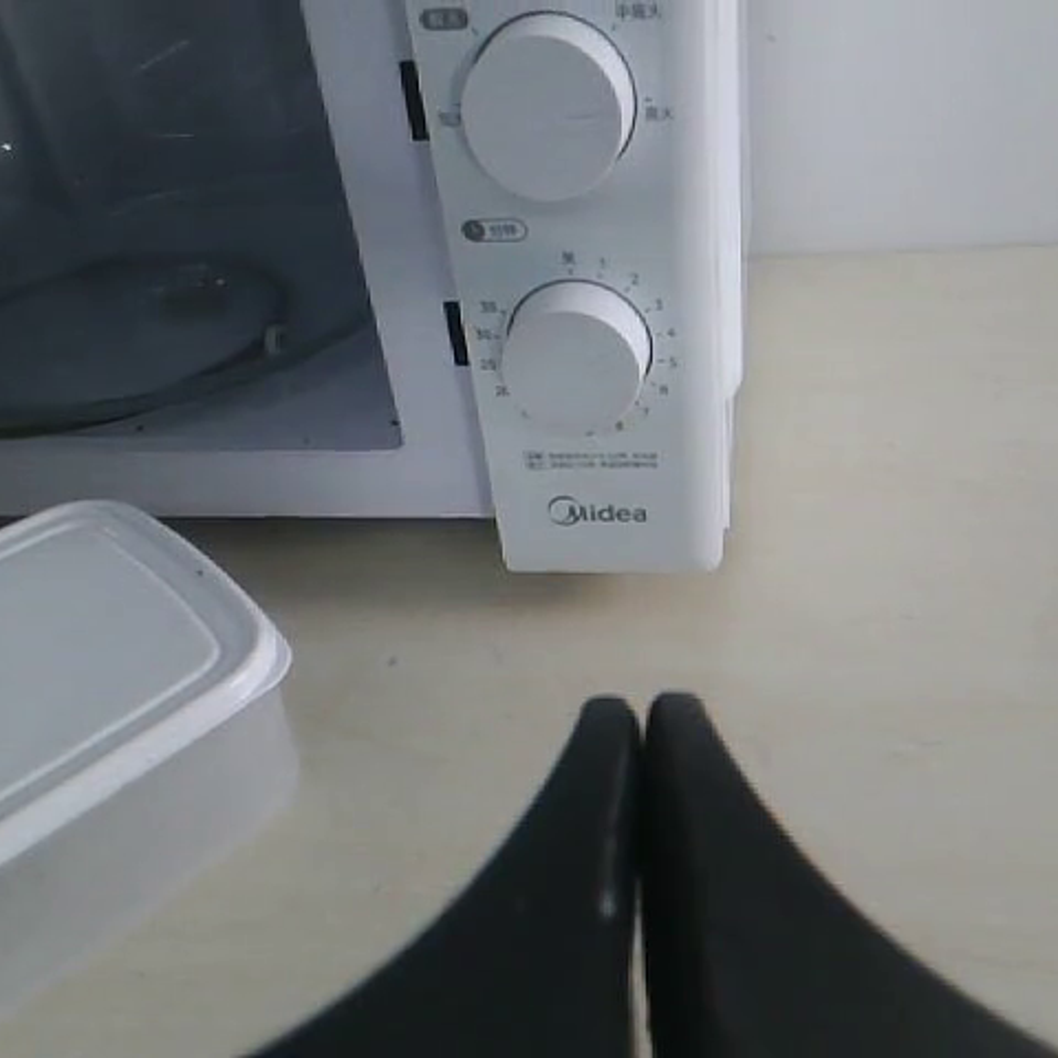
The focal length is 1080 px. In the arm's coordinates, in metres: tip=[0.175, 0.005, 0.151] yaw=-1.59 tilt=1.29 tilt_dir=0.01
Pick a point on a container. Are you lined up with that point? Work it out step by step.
Container: at (82, 706)
Spot straight below the gripper: below the picture
Error right in the picture ≈ -0.168 m
Error up in the picture ≈ 0.134 m
Picture right, in the arm's axes = (cos(yaw), sin(yaw)) = (cos(-1.59), sin(-1.59)) = (-0.019, -1.000)
Picture up, in the arm's axes = (-sin(yaw), cos(yaw)) = (1.000, -0.019)
Move = error right × picture right + error up × picture up = -0.168 × (-0.019, -1.000) + 0.134 × (1.000, -0.019) = (0.137, 0.165) m
Goal = tip + move = (0.175, 0.005) + (0.137, 0.165) = (0.312, 0.170) m
Distance to move = √(0.137² + 0.165²) = 0.214 m
Lined up (within 0.02 m)? 0.214 ≥ 0.02, so no
